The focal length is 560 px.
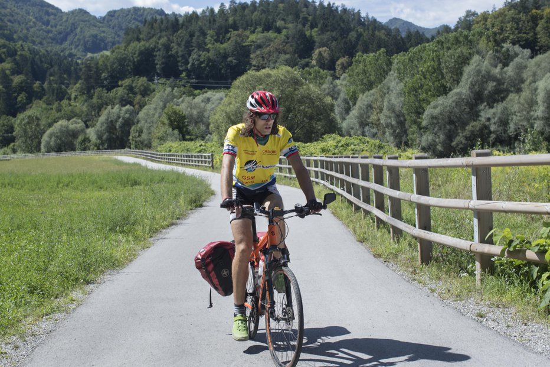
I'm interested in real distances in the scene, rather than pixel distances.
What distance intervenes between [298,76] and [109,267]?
5266cm

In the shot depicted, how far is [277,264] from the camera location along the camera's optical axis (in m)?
4.08

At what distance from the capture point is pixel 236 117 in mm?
55250

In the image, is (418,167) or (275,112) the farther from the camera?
(418,167)

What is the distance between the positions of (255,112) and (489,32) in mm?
70445

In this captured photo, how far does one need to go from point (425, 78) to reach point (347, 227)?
57.4 meters

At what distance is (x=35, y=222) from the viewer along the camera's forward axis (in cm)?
1123

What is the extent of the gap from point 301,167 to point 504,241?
7.29 ft

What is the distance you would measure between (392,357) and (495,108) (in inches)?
1955

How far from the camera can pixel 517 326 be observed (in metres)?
4.41

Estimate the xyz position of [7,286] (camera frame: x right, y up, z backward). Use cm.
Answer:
(-295, -114, -616)

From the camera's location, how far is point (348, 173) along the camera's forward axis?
12.4 m

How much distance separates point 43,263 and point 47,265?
2.3 inches

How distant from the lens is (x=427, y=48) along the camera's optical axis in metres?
72.2

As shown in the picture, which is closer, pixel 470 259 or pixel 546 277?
pixel 546 277

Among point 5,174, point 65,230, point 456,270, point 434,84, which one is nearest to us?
point 456,270

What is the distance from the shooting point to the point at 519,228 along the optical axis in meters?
7.33

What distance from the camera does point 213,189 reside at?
22.4 metres

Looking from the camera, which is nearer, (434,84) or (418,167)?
(418,167)

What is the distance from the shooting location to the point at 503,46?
221 feet

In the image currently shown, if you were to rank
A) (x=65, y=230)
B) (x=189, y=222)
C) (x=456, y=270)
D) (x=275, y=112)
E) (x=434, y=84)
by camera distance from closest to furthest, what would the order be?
(x=275, y=112) → (x=456, y=270) → (x=65, y=230) → (x=189, y=222) → (x=434, y=84)

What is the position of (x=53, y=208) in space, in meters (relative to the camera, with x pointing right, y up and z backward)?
(-6.00, -0.69, -15.08)

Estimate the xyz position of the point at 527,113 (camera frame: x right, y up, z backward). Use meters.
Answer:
(21.07, 5.86, -46.50)
